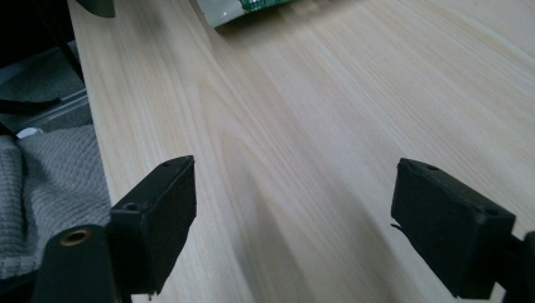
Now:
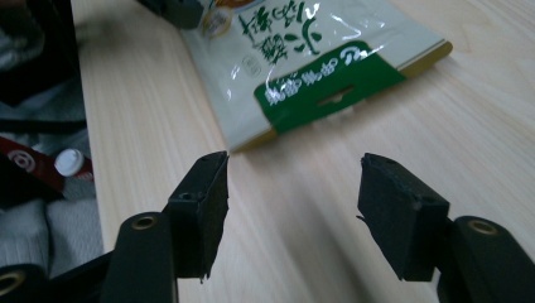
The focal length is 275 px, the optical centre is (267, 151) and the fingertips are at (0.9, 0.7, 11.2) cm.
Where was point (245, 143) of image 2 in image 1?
[225, 22]
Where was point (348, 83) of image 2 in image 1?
out of view
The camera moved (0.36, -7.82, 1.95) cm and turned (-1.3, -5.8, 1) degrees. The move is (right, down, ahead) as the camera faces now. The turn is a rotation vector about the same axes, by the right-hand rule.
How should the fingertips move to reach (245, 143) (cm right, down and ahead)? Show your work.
Match in image 1: (225, 22)
Lens distortion: small
Without the rotation = (225, 22) rotated by (1.3, 5.8, -1) degrees = (251, 16)
Shift in y = 16 - 143 = -127 px
Pixels from centre = 16 - 151 = -135 px
Depth = (focal length * move down - pixels from centre * move ahead) / shift = (275 * (-7.82) - (-135) * 1.95) / (-127) = (-2150.5 - (-263.25)) / (-127) = -1887.25 / (-127) = 14.9 cm
Right of the camera = (x - centre x) * depth / focal length = (245 - 267) * 14.9 / 275 = -1.2 cm
Down from the camera = (y - centre y) * depth / focal length = (143 - 151) * 14.9 / 275 = -0.4 cm
Offset = (right, down, depth) - fingertips = (-1.2, -0.4, 14.9) - (0.9, 0.7, 11.2) = (-2.1, -1.1, 3.7) cm
If I closed now, would that point be between the fingertips? no
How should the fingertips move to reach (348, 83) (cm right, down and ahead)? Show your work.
Match in image 1: out of view, so can't triangulate
Estimated depth: about 15.2 cm
Right of the camera = (x - centre x) * depth / focal length = (348 - 267) * 15.2 / 275 = 4.5 cm
Down from the camera = (y - centre y) * depth / focal length = (83 - 151) * 15.2 / 275 = -3.8 cm
Offset = (right, down, depth) - fingertips = (4.5, -3.8, 15.2) - (0.9, 0.7, 11.2) = (3.6, -4.5, 4.0) cm
If I closed now, would that point be between the fingertips? no
